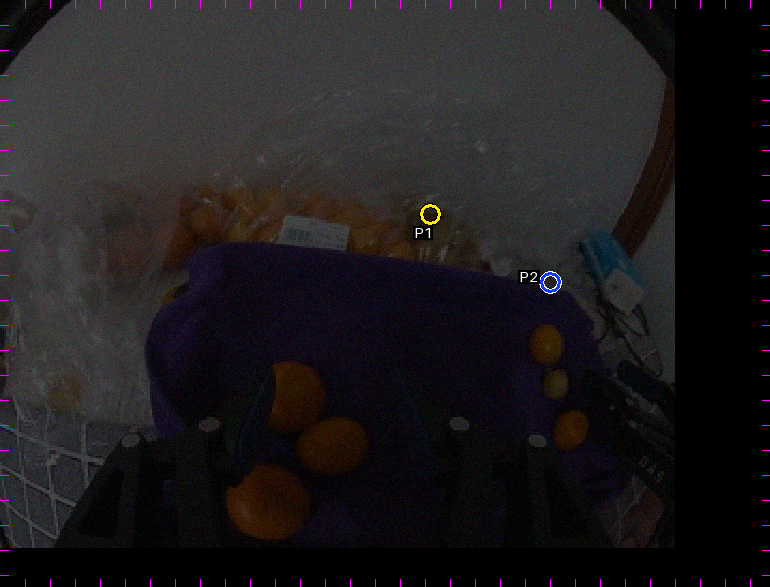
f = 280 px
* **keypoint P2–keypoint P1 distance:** 6.8 in
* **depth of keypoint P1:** 10.0 in
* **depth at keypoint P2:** 10.1 in
